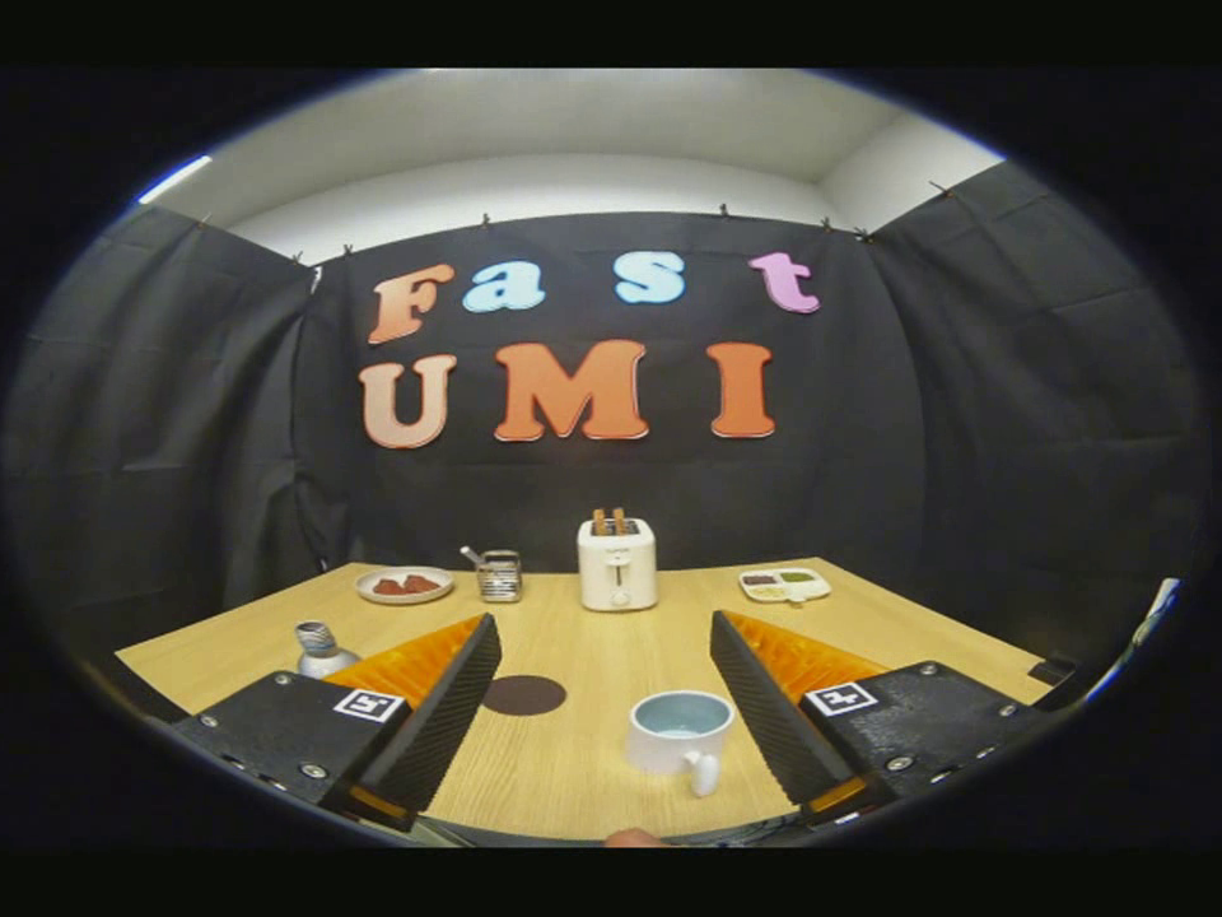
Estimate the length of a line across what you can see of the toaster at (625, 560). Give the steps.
True size ≈ 12.0 cm
Endpoints: (578, 560), (654, 560)
Apparent size = 654 - 578 = 76 px
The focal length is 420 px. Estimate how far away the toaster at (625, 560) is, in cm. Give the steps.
Depth = focal length * true size / apparent size = 420 * 12.0 / 76 = 66.3 cm
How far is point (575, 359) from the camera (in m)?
0.89
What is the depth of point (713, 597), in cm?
68.8
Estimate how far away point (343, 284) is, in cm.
92.7
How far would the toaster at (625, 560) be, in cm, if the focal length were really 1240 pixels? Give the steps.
Depth = focal length * true size / apparent size = 1240 * 12.0 / 76 = 195.8 cm
